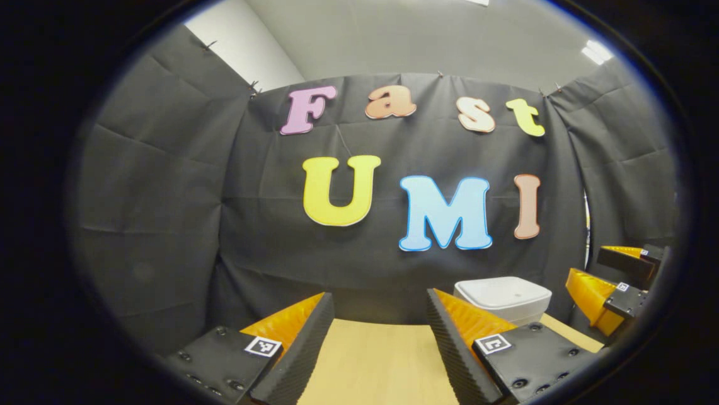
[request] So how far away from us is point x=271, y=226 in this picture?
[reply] Looks like 88 cm.
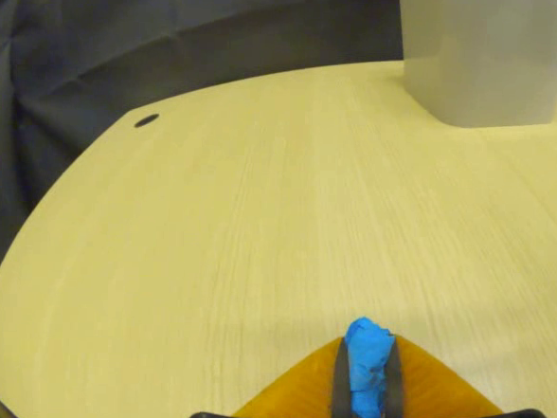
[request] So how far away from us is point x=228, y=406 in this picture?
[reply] Looks like 14 cm.
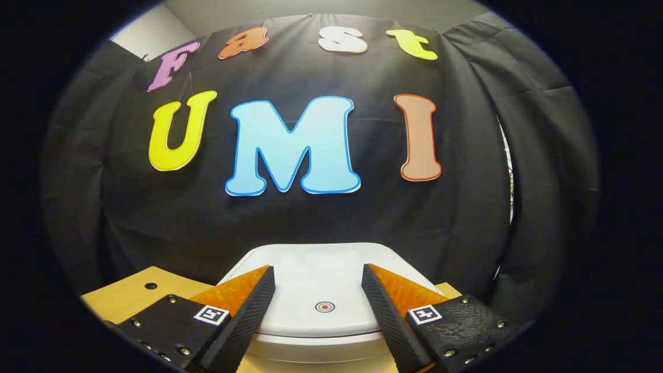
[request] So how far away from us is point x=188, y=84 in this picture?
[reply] Looks like 44 cm.
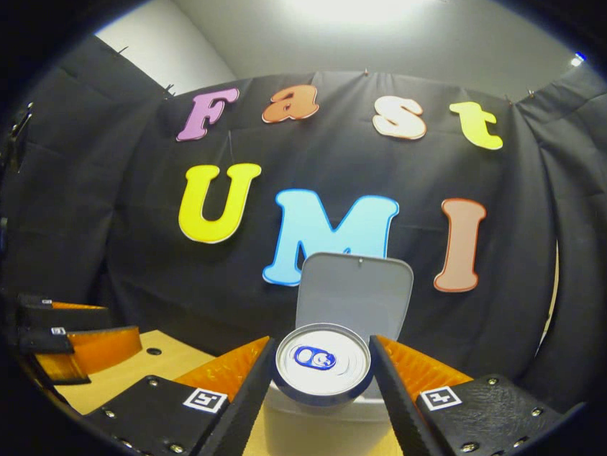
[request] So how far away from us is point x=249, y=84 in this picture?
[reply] Looks like 84 cm.
